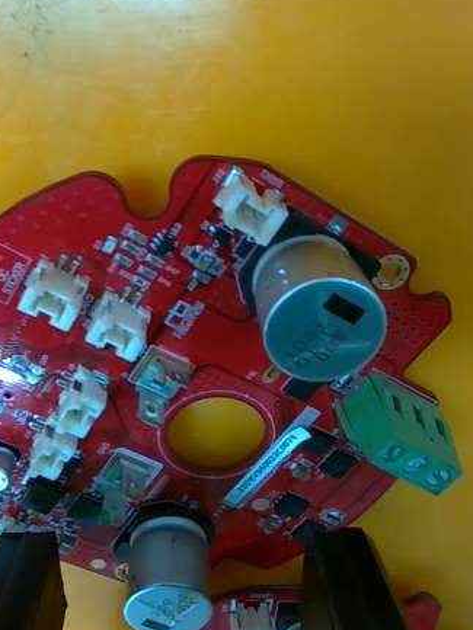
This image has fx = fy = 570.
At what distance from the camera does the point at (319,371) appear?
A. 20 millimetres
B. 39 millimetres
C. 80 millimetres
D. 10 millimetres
C. 80 millimetres
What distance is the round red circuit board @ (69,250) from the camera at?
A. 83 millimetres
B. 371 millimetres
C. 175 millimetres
A. 83 millimetres
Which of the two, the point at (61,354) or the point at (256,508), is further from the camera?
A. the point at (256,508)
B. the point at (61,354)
A. the point at (256,508)
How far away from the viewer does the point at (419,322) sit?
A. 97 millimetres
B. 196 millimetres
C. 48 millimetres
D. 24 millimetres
A. 97 millimetres
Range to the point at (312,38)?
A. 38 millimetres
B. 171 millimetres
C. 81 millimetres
C. 81 millimetres
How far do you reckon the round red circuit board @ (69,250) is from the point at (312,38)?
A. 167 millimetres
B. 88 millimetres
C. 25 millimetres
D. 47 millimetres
D. 47 millimetres
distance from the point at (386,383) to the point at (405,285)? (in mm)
17 millimetres
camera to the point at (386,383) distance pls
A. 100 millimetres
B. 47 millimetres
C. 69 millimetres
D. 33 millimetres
A. 100 millimetres
